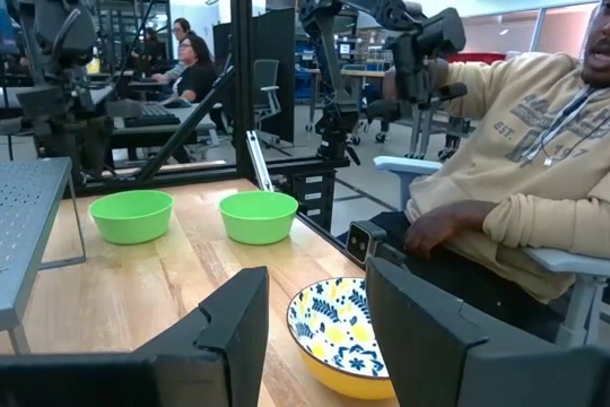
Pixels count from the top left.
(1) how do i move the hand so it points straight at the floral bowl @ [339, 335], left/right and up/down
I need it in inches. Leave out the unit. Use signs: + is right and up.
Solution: 1.7, -6.7
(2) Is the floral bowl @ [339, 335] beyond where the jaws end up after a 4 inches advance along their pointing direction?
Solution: yep
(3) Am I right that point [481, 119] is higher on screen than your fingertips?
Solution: yep
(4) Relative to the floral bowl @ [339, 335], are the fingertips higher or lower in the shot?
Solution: higher
